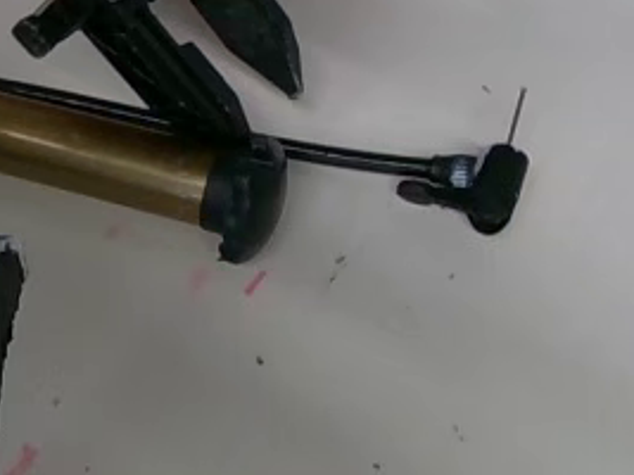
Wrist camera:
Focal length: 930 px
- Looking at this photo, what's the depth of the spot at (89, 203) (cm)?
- 32.8 cm.
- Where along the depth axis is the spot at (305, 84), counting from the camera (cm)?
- I'd estimate 36.9 cm.
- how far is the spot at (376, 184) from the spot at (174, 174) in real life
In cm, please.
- Somewhere around 8.0 cm.
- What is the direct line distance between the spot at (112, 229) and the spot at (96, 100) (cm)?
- Best guess: 5.5 cm.
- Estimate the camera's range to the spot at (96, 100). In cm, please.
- Maybe 34.6 cm.
